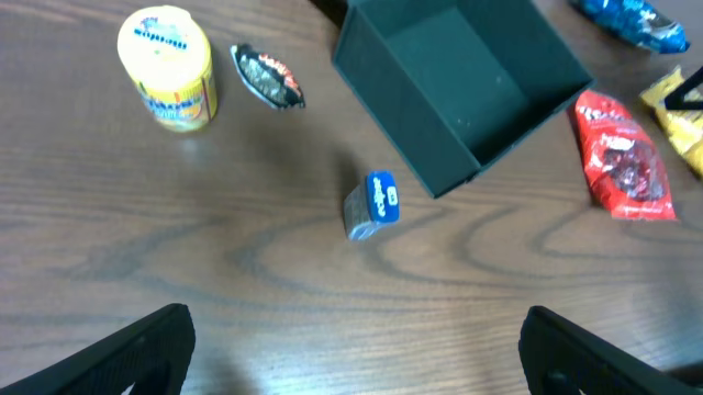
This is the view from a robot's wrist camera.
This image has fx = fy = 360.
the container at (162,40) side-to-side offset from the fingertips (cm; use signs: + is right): -12.5
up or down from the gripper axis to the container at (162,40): up
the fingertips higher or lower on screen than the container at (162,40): lower
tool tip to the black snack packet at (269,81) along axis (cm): 27.5
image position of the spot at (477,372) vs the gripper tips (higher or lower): lower
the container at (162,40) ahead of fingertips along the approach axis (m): 0.181
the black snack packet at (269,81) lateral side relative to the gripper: left
